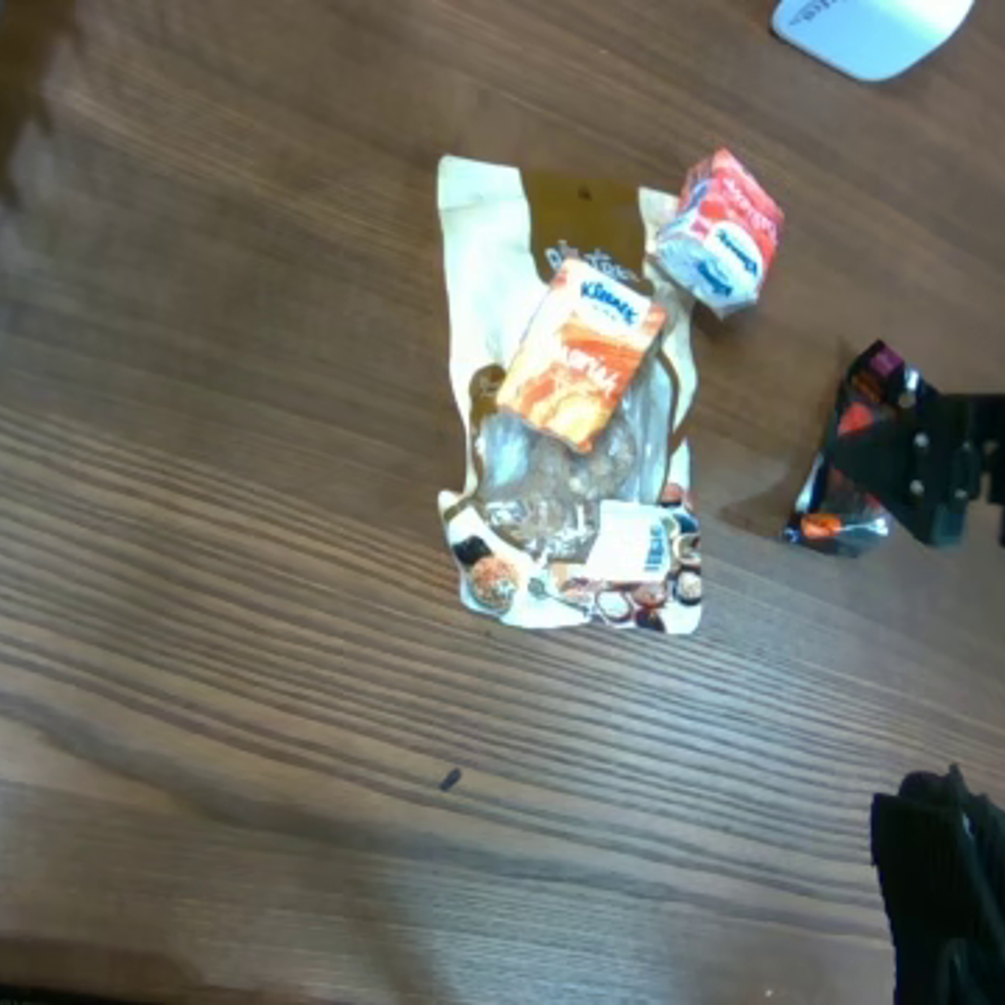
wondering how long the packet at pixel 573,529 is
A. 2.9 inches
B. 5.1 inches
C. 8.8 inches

C

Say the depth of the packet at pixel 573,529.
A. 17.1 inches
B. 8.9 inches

A

